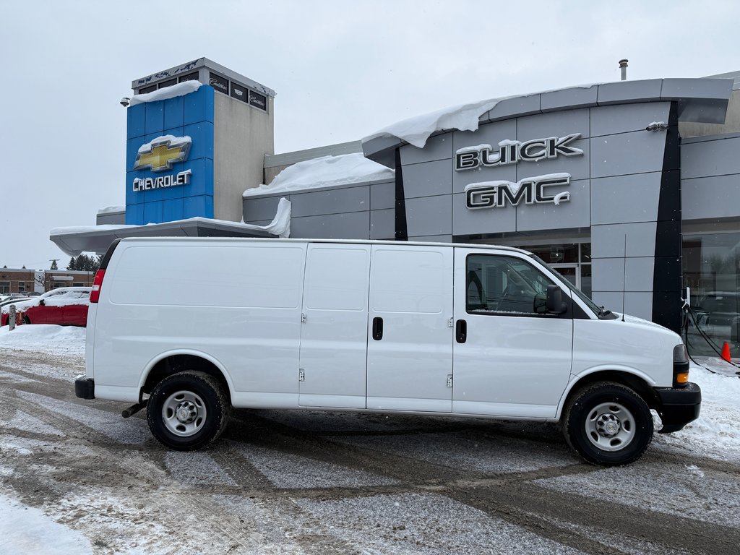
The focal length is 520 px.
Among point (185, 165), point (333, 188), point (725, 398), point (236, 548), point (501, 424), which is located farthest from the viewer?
point (185, 165)

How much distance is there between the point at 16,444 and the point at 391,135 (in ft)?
36.7

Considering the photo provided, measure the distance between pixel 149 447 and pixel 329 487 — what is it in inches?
86.7

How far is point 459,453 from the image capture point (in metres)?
5.30

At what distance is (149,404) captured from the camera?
5219mm

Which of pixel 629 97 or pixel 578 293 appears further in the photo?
pixel 629 97

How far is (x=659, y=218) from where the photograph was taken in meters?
11.2

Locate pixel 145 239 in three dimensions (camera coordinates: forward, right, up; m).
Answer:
(5.53, -2.38, 0.40)

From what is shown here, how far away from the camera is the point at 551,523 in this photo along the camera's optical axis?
12.2 ft

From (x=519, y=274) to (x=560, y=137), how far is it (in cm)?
829

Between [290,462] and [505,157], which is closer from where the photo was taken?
[290,462]

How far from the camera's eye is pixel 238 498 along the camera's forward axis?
4.06 meters

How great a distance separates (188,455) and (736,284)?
12296 mm

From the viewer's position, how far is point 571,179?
1209 cm

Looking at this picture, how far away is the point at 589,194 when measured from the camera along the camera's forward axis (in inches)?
470

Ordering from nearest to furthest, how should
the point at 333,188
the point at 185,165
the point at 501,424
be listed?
the point at 501,424, the point at 333,188, the point at 185,165

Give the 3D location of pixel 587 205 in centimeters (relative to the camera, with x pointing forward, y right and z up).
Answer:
(1196, 500, 165)

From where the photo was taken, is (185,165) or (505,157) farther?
(185,165)

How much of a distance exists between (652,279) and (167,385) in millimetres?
10244

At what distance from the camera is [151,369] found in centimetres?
534

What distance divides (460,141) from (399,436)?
949 centimetres

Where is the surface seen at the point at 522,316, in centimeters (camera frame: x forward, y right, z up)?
(504, 147, -37)

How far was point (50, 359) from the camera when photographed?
11.9 m
